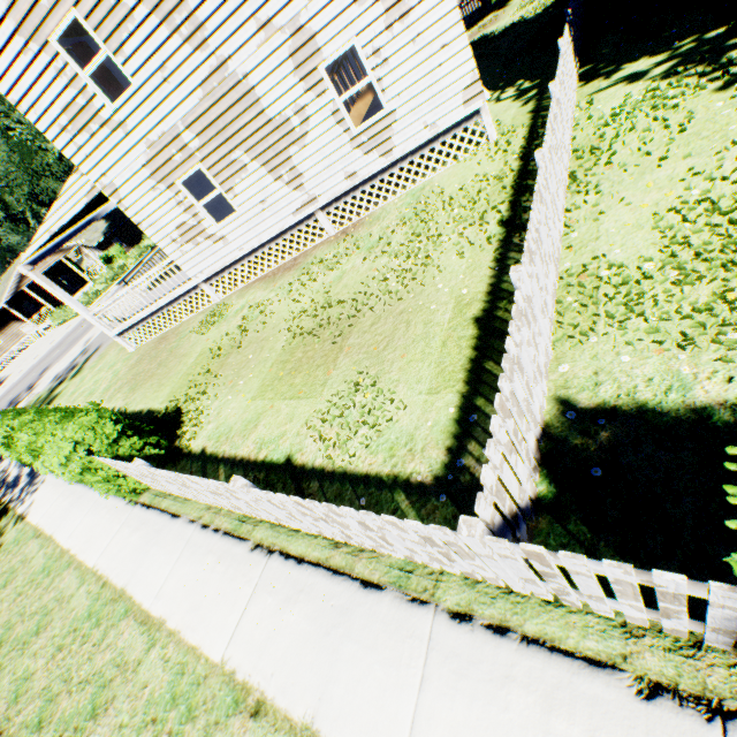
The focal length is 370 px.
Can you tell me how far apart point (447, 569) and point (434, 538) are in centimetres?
95

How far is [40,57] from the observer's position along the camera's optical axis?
860 centimetres

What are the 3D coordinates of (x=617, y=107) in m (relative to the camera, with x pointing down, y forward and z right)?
(-5.05, 7.14, 4.83)

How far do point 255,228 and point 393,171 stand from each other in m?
4.46

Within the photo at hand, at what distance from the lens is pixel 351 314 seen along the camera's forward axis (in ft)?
24.5

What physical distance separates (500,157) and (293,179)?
5.43 meters

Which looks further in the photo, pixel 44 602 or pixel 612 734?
pixel 44 602

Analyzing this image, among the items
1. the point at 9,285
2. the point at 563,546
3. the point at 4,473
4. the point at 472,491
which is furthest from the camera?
the point at 9,285

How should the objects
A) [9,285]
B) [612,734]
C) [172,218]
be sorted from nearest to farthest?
[612,734]
[172,218]
[9,285]

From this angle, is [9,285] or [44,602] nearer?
[44,602]

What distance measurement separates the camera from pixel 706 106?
5801 millimetres

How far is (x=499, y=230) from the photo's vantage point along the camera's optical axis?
662 centimetres

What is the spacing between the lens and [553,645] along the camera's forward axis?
2617 mm

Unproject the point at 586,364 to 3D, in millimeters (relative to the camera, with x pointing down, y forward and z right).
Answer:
(-44, 4008, 2373)

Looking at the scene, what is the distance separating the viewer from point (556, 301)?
4.76 metres

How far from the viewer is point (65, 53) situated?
28.0 ft

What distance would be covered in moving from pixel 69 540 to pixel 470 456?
8218 mm

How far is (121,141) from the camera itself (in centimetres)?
976

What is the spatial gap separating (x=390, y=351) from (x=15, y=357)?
56.6m

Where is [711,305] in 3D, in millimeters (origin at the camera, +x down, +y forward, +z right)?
(-631, 3705, 3445)

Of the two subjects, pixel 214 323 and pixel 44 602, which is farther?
pixel 214 323

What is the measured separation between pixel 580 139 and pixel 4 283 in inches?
2187

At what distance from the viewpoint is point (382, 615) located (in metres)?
3.35
